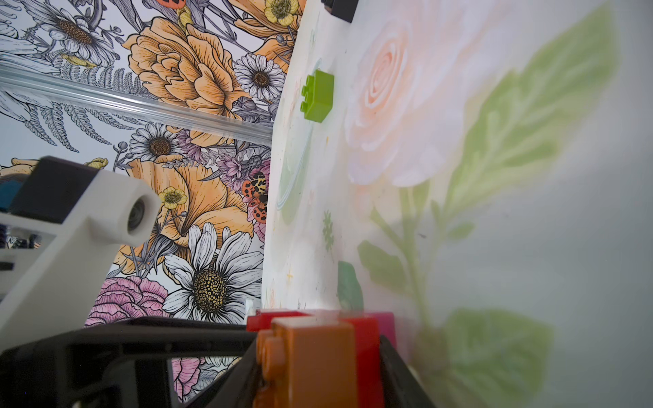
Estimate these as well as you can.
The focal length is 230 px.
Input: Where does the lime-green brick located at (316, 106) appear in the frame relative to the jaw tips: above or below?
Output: Above.
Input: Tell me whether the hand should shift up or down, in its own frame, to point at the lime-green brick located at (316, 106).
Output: Up.
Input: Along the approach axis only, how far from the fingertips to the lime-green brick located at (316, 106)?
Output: Approx. 17.7 centimeters.
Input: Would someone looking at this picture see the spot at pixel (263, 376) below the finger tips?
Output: Yes.
